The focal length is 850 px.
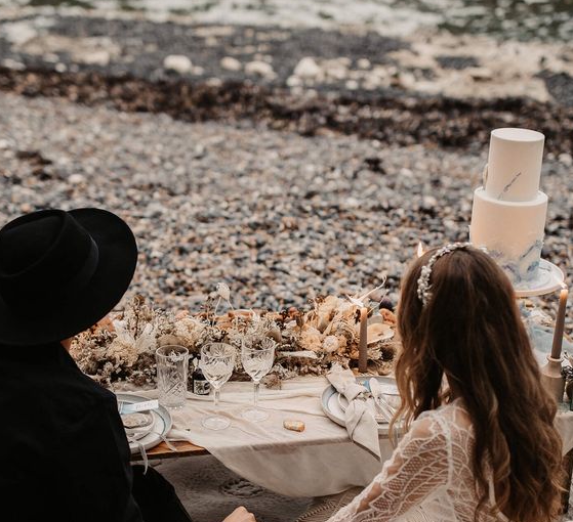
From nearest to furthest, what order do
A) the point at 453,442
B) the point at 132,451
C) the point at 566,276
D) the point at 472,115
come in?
the point at 453,442 < the point at 132,451 < the point at 566,276 < the point at 472,115

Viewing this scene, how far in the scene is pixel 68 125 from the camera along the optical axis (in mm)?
9575

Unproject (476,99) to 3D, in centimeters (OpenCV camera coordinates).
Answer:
(247, -210, 1112)

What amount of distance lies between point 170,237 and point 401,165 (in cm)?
282

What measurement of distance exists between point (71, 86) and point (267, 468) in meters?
9.20

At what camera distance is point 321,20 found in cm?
1493

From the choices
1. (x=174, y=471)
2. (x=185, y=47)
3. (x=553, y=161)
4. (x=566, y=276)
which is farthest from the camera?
(x=185, y=47)

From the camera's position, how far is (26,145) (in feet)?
28.8

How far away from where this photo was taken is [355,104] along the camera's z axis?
34.8ft

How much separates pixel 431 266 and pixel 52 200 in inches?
237

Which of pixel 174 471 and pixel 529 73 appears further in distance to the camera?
pixel 529 73

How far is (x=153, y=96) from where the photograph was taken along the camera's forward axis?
10.8m

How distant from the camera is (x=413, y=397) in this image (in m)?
2.19

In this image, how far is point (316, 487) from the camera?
121 inches

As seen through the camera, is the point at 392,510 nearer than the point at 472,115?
Yes

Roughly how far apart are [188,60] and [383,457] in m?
10.1

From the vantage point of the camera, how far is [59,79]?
37.7ft

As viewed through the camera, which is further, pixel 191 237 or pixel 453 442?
pixel 191 237

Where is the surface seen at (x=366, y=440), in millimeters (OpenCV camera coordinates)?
(273, 614, 2948)

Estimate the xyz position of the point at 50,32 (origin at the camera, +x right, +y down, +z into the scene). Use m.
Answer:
(-4.01, -3.89, 14.24)

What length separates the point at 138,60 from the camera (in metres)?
12.6

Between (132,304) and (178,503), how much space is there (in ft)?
2.97

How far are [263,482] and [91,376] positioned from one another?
2.50 ft
